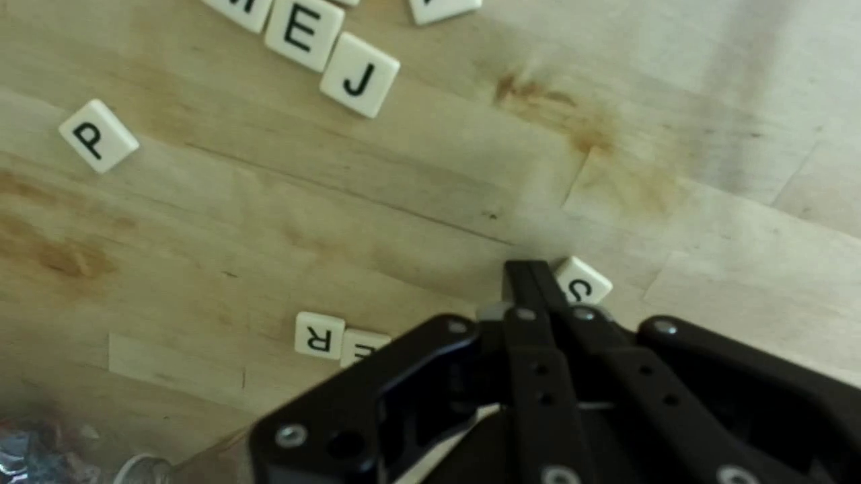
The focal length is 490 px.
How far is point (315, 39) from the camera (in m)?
0.14
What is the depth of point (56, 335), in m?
0.21
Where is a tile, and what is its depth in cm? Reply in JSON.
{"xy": [586, 281], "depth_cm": 17.5}
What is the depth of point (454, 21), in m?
0.14
